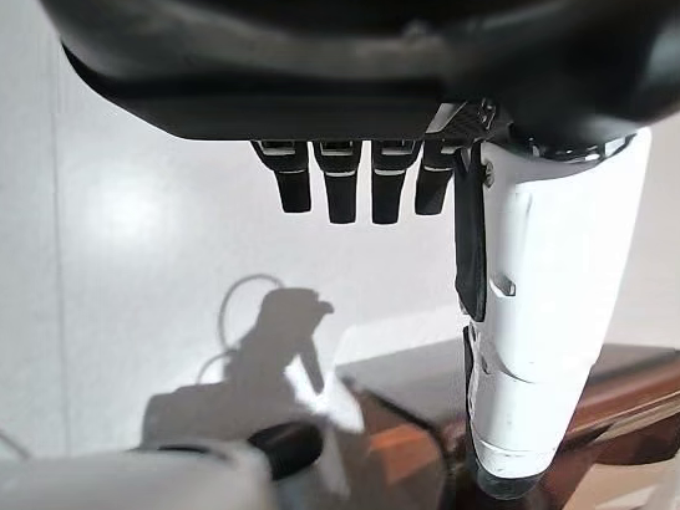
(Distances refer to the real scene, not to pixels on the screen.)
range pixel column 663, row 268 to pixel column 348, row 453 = 733 millimeters
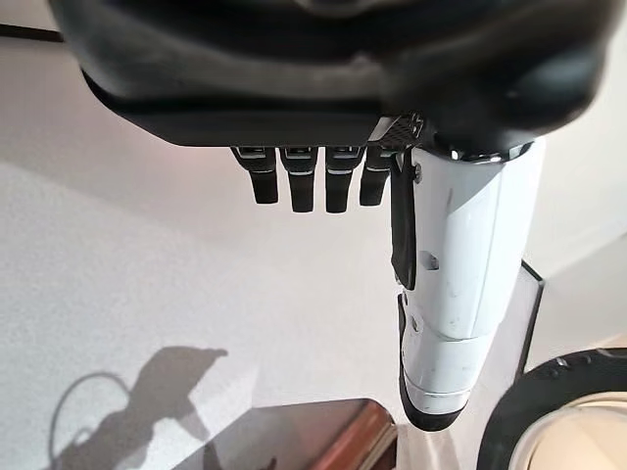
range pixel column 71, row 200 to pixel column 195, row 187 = 254 millimeters
